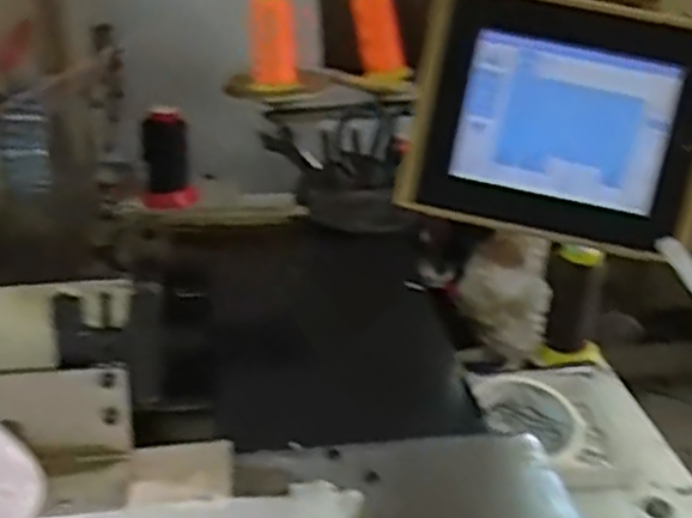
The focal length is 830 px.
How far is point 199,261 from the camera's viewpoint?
0.672 meters

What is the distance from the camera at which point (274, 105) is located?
0.966 m

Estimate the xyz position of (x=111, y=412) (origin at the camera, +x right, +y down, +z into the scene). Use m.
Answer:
(-0.130, 0.085, 0.473)

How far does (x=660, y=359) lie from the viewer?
187.6 centimetres

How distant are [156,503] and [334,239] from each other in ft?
1.140

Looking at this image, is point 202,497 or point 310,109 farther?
point 310,109

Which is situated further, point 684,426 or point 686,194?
point 684,426

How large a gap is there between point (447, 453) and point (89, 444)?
21.1 cm

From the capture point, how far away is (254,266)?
2.357 ft

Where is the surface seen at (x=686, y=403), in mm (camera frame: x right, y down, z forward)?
(786, 334, 1893)

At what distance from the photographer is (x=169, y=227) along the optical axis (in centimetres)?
62.4

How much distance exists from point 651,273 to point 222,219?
1388 mm

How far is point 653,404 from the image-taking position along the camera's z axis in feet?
6.160

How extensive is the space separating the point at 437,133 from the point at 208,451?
0.233 meters

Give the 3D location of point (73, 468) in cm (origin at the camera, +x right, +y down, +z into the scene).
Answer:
(-15.3, 11.7, 47.9)

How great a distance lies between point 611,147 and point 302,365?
0.358 meters

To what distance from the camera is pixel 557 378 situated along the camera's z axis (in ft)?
2.397

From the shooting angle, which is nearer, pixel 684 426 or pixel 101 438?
pixel 101 438

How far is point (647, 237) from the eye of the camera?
471 mm

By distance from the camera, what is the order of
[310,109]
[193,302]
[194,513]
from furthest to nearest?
[310,109] > [193,302] > [194,513]

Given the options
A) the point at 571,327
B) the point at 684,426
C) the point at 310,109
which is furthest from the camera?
the point at 684,426

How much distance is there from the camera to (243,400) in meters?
0.617
